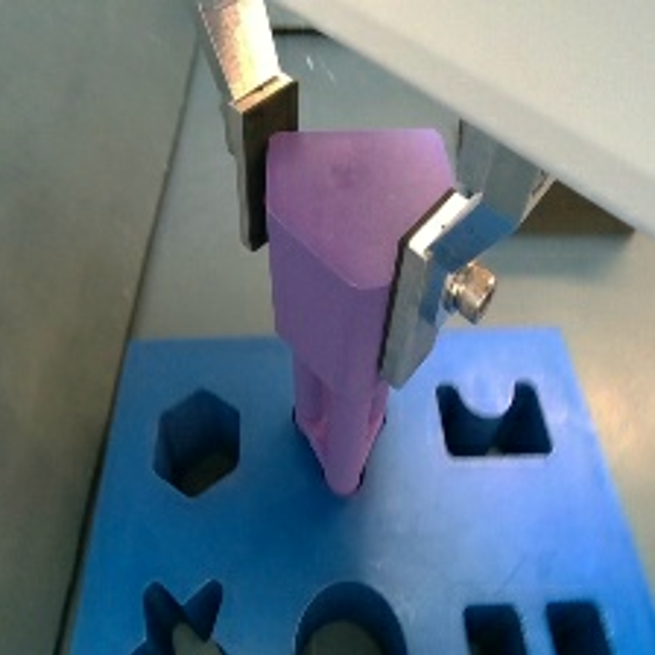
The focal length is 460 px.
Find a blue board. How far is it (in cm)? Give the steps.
Pixel: (486, 545)
Edges: (92, 539), (630, 539)
Size in pixels = 630 - 92 = 538 px
Real size ≈ 22.8 cm
Depth = focal length · real size / size in pixels = 460 · 22.8 / 538 = 19.5 cm
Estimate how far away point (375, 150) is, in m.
0.141
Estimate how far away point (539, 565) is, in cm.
18.7
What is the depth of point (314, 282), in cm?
13.8
